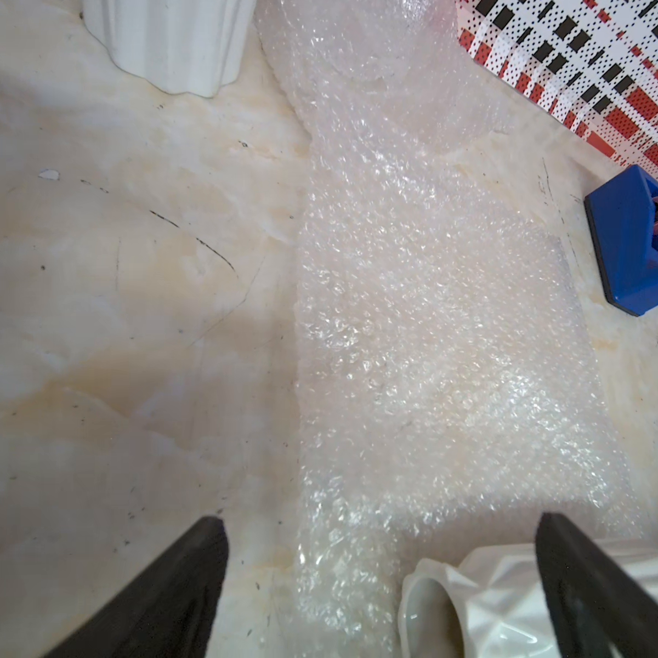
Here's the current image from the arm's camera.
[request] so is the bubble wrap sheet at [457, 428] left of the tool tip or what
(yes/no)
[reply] No
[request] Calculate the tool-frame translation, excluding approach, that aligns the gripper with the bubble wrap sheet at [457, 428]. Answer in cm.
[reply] Right 5.0 centimetres, down 7.5 centimetres
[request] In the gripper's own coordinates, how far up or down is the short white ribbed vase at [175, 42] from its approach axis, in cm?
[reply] Up 12.4 centimetres
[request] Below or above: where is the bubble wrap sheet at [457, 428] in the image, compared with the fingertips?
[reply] Above
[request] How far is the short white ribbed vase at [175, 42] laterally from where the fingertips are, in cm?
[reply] Left 10.4 centimetres
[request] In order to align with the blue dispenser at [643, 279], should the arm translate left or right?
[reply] Right
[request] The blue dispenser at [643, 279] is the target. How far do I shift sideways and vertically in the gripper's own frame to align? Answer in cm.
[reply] Right 28.1 centimetres, down 4.9 centimetres
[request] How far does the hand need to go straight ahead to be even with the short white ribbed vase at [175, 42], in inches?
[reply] Approximately 6.6 inches
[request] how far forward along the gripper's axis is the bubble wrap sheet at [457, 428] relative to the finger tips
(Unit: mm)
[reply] Approximately 122 millimetres
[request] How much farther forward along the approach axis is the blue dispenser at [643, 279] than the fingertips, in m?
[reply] Approximately 0.309 metres
